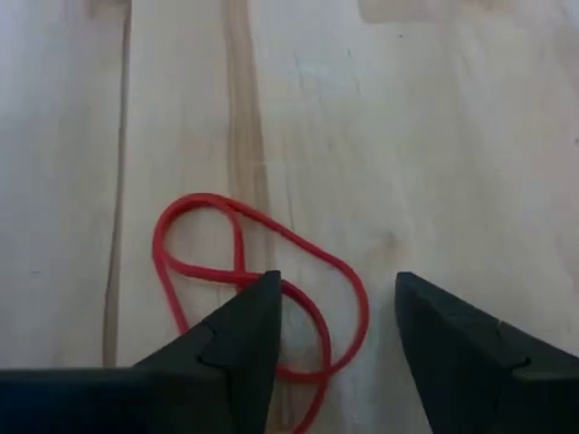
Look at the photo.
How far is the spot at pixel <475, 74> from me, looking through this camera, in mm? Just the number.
132
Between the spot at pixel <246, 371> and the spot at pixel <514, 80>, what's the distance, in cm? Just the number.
13.0
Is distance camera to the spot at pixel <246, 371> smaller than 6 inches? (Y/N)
Y
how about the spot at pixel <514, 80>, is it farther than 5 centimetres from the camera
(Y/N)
Y
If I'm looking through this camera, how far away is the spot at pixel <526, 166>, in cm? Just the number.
11.9
